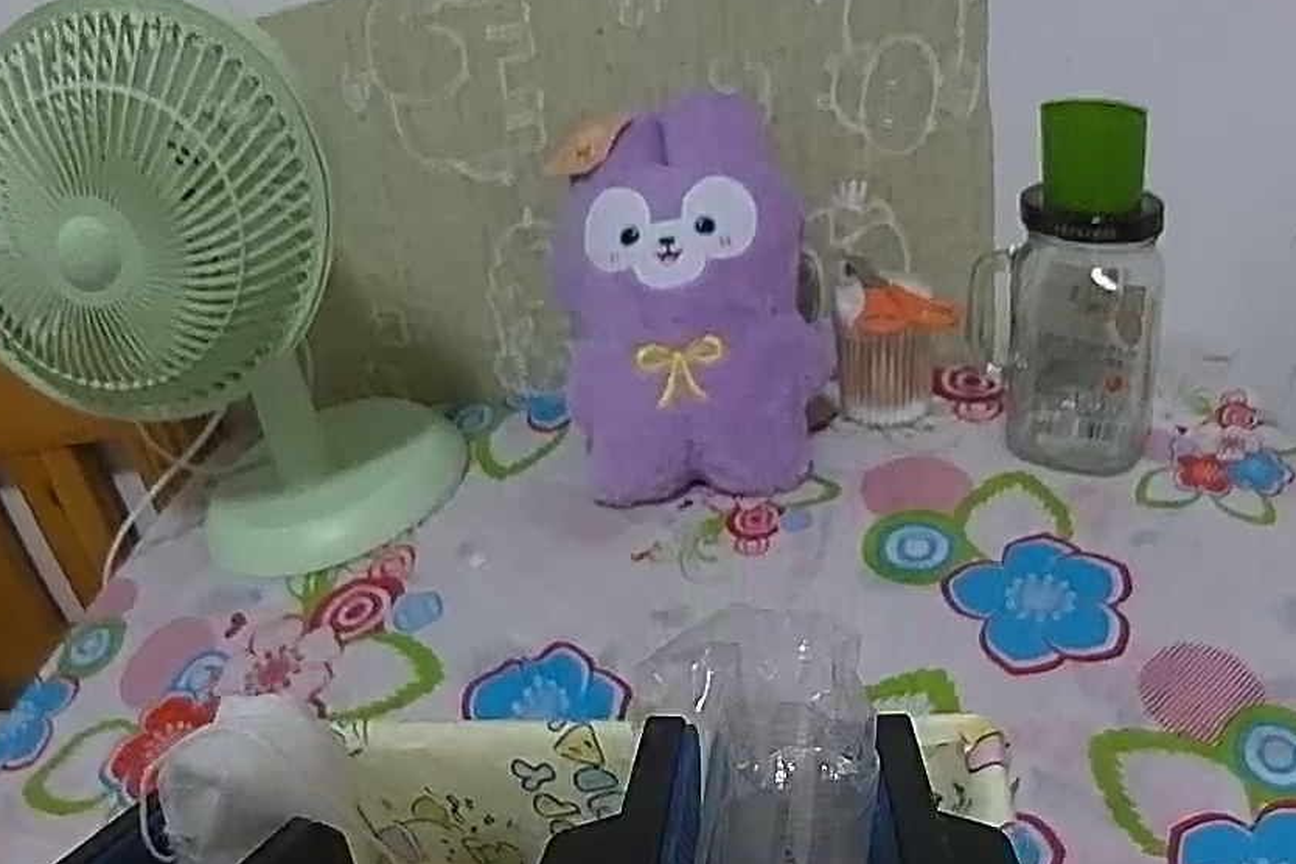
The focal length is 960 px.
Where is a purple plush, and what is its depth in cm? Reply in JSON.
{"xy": [698, 362], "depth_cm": 47.4}
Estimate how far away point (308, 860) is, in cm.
12.4
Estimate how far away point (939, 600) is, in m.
0.420
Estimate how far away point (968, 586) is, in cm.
42.7
